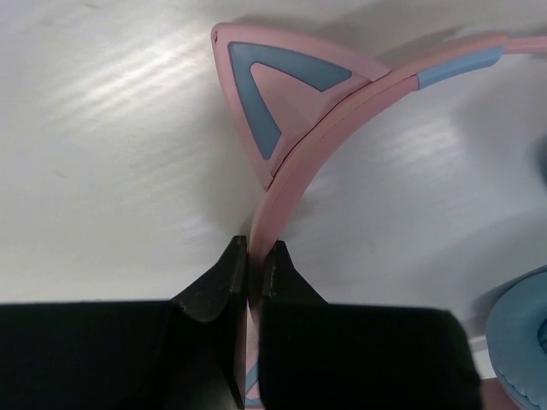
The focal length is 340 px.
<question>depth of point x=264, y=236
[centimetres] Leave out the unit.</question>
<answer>12.1</answer>
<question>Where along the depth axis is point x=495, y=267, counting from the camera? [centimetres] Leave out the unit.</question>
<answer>16.9</answer>
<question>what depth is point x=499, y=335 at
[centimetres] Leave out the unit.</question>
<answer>16.0</answer>
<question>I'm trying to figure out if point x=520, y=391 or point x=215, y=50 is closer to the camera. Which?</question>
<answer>point x=215, y=50</answer>
